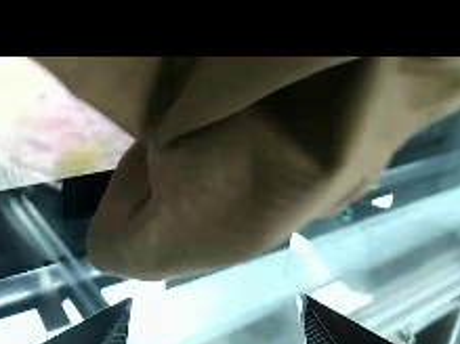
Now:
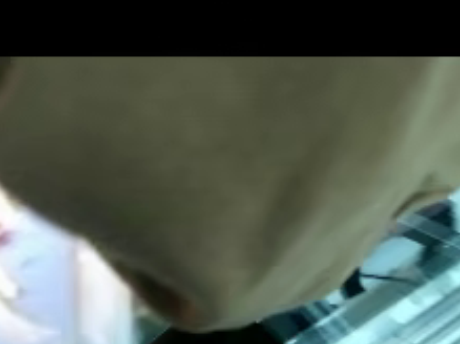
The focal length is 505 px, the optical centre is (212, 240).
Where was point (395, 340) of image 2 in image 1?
out of view
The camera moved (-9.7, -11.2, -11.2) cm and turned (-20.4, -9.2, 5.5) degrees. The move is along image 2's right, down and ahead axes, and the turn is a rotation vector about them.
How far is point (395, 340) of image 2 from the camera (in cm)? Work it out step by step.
Match in image 1: out of view, so can't triangulate
Estimated depth: about 43.0 cm
